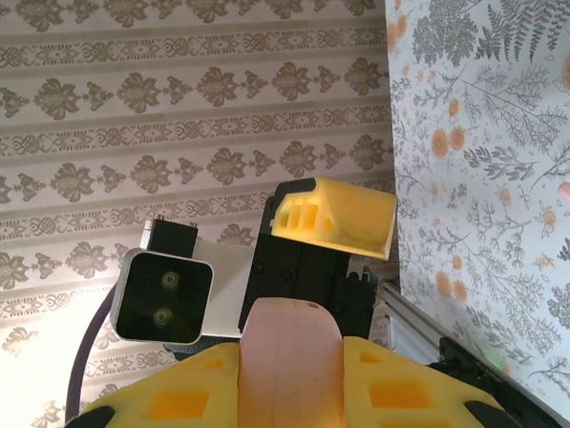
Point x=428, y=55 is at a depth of 20 in.
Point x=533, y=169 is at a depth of 14 in.
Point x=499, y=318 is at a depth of 17 in.
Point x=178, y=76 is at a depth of 26 in.
